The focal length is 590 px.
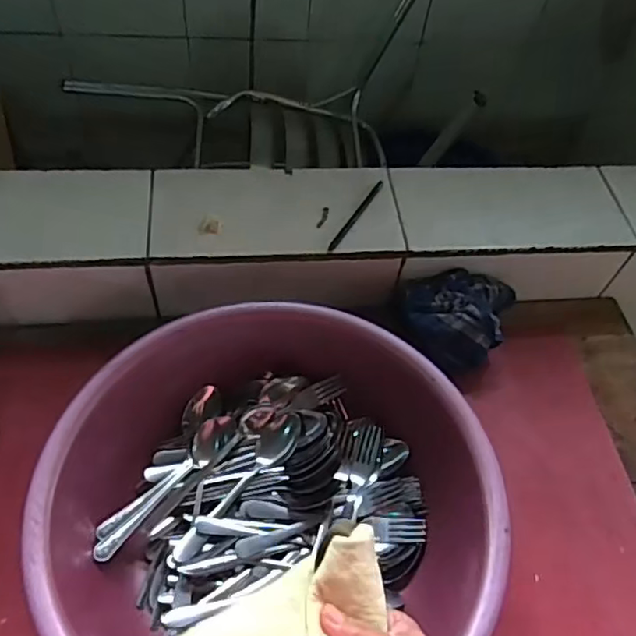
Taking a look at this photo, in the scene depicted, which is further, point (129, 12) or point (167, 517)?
point (129, 12)

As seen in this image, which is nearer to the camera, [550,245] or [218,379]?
[218,379]

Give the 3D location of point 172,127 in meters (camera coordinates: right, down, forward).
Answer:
(-0.396, -0.520, 1.613)

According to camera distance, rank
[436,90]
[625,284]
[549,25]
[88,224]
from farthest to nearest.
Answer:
[625,284], [436,90], [549,25], [88,224]

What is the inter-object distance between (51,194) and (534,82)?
1.27 meters

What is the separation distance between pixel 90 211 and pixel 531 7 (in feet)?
4.01

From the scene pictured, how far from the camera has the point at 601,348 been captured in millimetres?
771

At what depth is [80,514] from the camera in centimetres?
53.1

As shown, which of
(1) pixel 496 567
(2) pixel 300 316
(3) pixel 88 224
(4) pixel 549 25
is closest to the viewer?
(1) pixel 496 567

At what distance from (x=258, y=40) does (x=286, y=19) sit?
86 mm

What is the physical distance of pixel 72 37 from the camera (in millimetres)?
1481

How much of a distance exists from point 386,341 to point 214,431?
7.81 inches

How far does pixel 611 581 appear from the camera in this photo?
597 mm

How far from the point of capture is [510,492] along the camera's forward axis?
2.108 feet

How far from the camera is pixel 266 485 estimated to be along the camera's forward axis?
60.2 centimetres

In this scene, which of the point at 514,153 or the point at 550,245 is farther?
the point at 514,153

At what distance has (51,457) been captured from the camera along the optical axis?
1.674 ft

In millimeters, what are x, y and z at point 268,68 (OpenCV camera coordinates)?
(-130, -654, 1554)

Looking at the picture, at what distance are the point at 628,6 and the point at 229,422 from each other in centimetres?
147.5

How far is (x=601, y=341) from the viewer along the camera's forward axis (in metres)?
0.78

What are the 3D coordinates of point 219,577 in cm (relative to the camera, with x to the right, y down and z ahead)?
(-9.3, 24.6, 56.1)

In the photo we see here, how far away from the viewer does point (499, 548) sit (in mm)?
491

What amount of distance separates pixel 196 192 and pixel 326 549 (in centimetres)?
48.5
